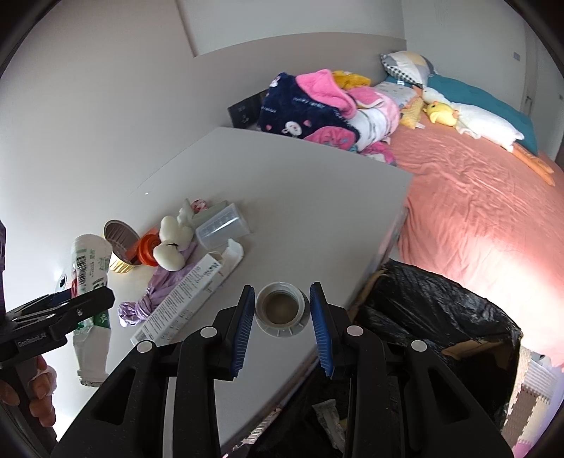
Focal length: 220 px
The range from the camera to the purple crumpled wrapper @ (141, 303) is 20.5 cm.
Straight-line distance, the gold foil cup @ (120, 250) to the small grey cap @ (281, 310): 27.4 cm.
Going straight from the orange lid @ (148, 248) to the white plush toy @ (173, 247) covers 3.9 cm.
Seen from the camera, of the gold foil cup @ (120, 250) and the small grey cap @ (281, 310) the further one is the gold foil cup.
